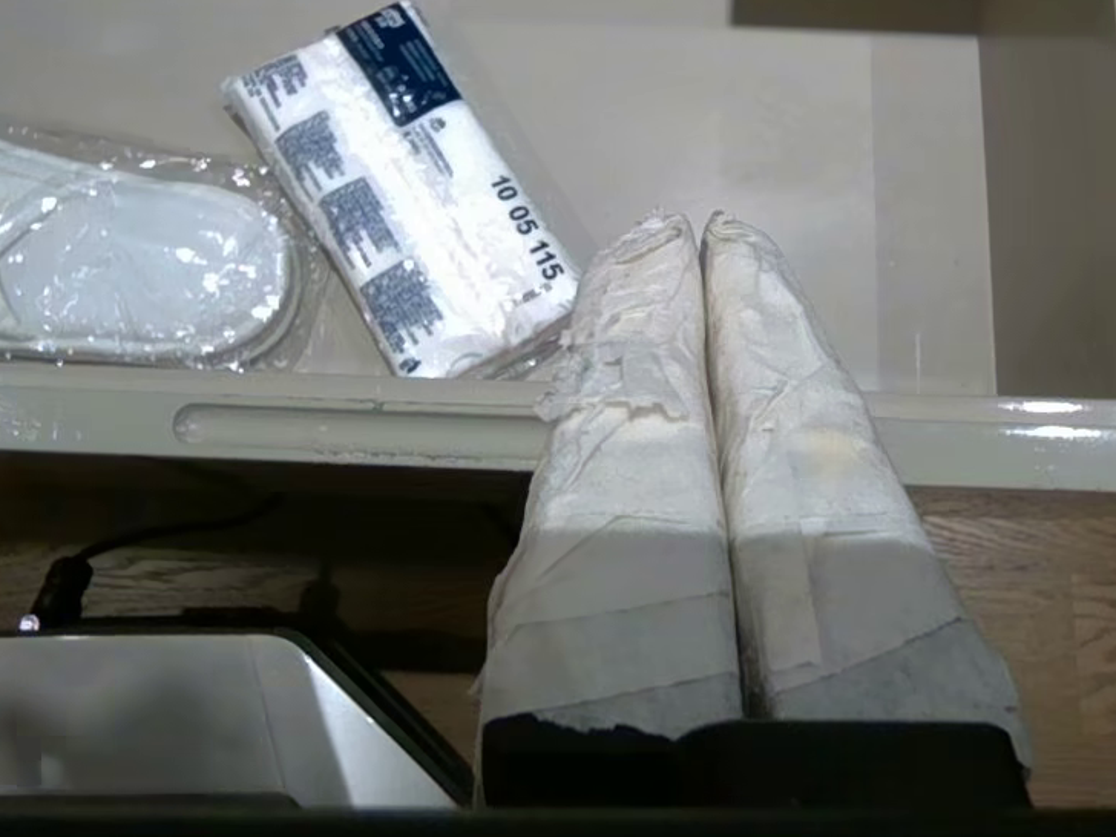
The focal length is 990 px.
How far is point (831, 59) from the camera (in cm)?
53.2
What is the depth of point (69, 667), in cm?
59.5
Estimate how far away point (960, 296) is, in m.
0.500
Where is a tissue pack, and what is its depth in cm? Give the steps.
Position in the image: (407, 186)
Edge pixels: (328, 250), (495, 146)
Span in the image = √((495 − 328)² + (250 − 146)²) = 197 px
Actual span ≈ 9.5 cm
Distance = focal length × actual span ÷ span in the image = 990 × 9.5 ÷ 197 = 47.7 cm
